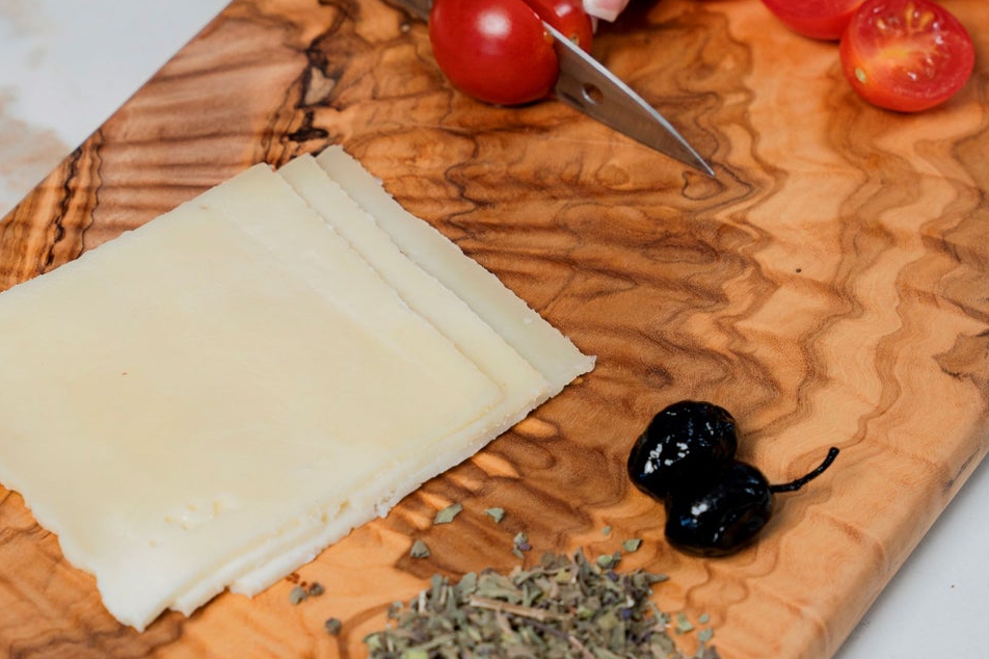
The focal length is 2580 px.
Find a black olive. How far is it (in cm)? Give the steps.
Location: (728, 507)
Edge pixels: (665, 536), (834, 457)
Size in pixels = √((834 − 665)² + (536 − 457)²) = 187 px
True size ≈ 3.6 cm
Depth = focal length × true size ÷ size in pixels = 2580 × 3.6 ÷ 187 = 49.7 cm
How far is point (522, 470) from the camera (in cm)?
53.0
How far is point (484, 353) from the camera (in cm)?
53.9
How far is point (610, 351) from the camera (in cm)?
55.0
